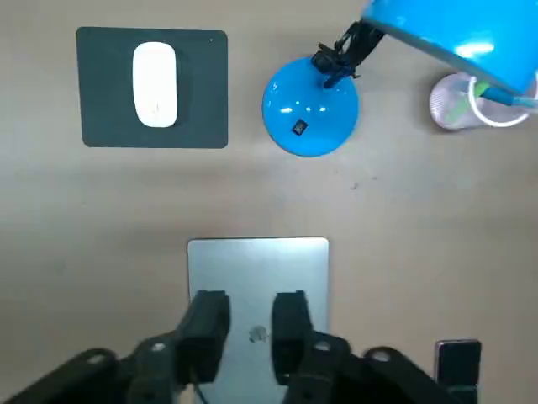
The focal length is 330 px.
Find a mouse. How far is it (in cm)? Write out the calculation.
Pixel: (154, 58)
Endpoints: (155, 42), (155, 127)
Span in the image = 127 - 42 = 85 px
Real span ≈ 11.0 cm
Distance = focal length · real span / span in the image = 330 · 11.0 / 85 = 42.7 cm
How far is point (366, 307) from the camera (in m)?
0.518
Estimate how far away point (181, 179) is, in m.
0.477
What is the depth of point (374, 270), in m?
0.510
